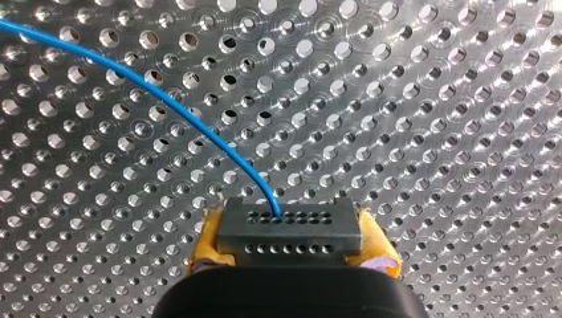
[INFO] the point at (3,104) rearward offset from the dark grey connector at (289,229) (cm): 10
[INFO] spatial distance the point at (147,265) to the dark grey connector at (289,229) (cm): 19
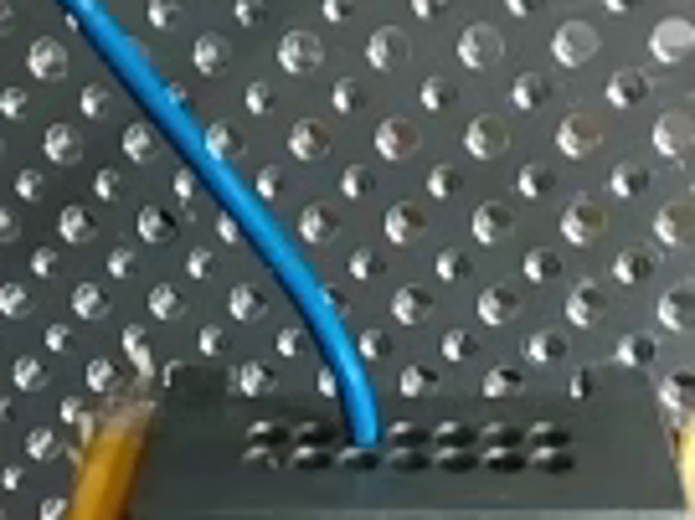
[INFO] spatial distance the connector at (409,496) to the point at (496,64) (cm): 21
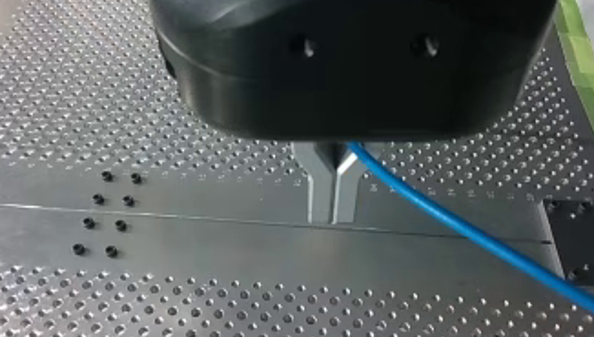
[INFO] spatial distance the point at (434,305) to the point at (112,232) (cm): 31
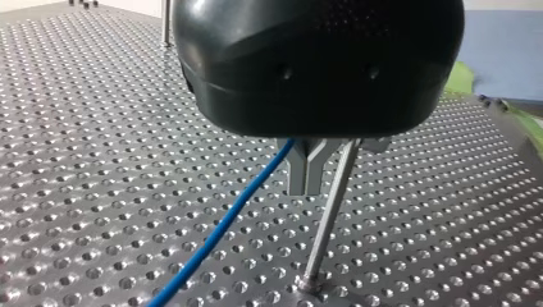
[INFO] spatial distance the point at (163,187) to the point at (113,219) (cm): 5
